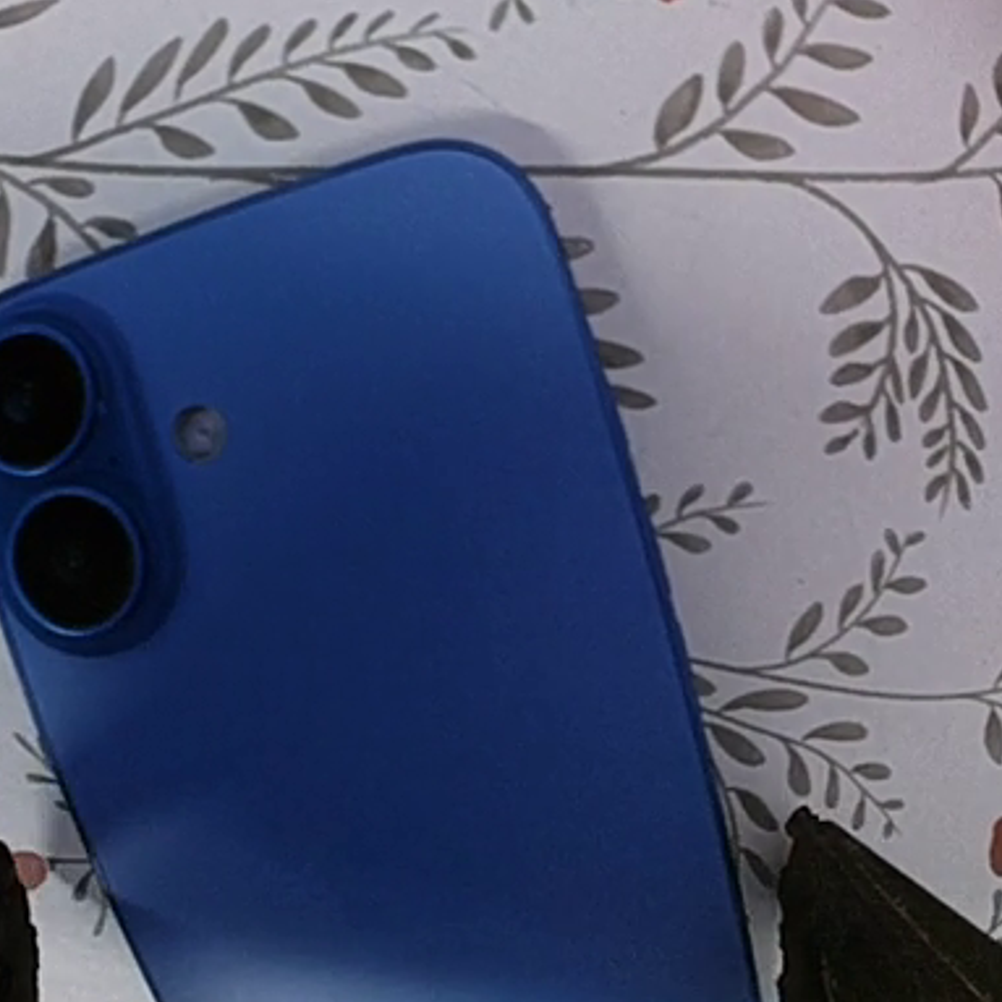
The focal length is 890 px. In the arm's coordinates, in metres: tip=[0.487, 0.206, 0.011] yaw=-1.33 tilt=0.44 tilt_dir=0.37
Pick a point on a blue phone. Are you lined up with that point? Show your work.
Blue phone: at (317, 542)
Spot straight below the gripper: (404, 895)
Gap right in the picture ≈ -0.007 m
Gap up in the picture ≈ 0.042 m
Picture right, in the arm's axes = (cos(yaw), sin(yaw)) = (cos(-1.33), sin(-1.33)) = (0.238, -0.971)
Picture up, in the arm's axes = (-sin(yaw), cos(yaw)) = (0.971, 0.238)
Move = gap right * picture right + gap up * picture up = -0.007 * (0.238, -0.971) + 0.042 * (0.971, 0.238) = (0.039, 0.017) m
Goal = tip + move = (0.487, 0.206) + (0.039, 0.017) = (0.526, 0.223) m
Distance to move = sqrt(0.039^2 + 0.017^2) = 0.043 m
Lined up (within 0.02 m)? 0.043 >= 0.02, so no
